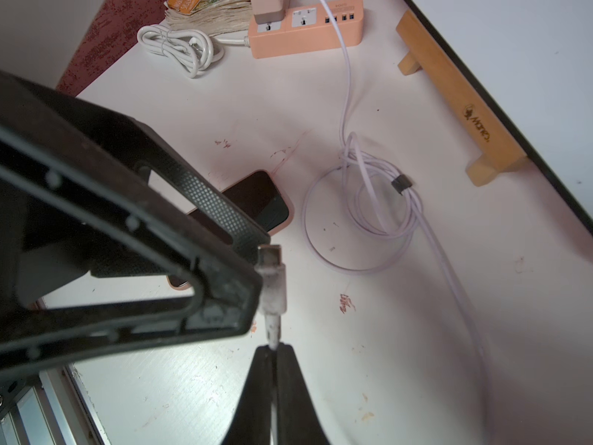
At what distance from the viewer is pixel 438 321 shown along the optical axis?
0.230 metres

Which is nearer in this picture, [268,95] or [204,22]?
[268,95]

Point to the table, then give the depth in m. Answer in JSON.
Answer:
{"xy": [400, 365], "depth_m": 0.220}

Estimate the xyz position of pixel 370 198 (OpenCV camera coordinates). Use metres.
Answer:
(0.077, -0.024, 0.274)

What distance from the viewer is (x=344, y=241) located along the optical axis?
262 millimetres

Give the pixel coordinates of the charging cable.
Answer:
(408, 203)

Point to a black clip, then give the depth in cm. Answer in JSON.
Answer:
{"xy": [400, 182], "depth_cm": 25.6}

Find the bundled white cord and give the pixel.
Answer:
(178,45)

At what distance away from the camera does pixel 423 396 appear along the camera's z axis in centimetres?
21.1

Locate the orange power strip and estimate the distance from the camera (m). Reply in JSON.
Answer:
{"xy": [309, 36], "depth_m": 0.350}

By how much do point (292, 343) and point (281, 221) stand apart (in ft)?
0.363

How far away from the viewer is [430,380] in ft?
0.706

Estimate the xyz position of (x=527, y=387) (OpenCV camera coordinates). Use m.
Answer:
(0.172, 0.116, 0.209)

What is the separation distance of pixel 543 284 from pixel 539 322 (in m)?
0.030

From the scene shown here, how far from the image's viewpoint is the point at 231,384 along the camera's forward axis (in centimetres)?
22.5

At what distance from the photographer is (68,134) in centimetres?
4.8

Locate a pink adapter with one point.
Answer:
[266,10]

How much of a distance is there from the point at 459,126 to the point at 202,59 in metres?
0.351

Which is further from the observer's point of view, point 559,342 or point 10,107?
point 559,342

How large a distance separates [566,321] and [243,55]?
46.5 cm

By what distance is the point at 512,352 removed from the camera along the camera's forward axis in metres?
0.218

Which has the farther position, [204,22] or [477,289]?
[204,22]

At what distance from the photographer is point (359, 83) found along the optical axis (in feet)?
1.095
